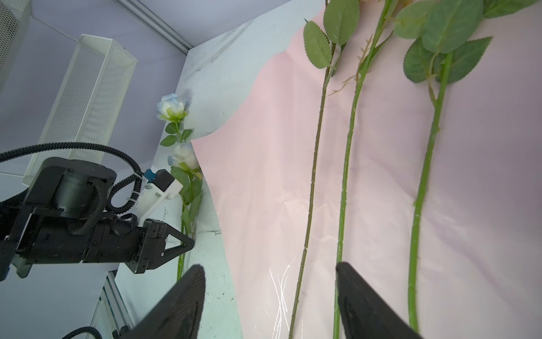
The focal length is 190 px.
can u tell if the pale blue-white rose at column 183, row 156 is left or right of gripper
left
For this image, determine the depth of the pale blue-white rose at column 183, row 156.
The depth is 0.428 m.
Is the paper at column 480, row 239 on the gripper's right or left side?
Right, judging by the image.
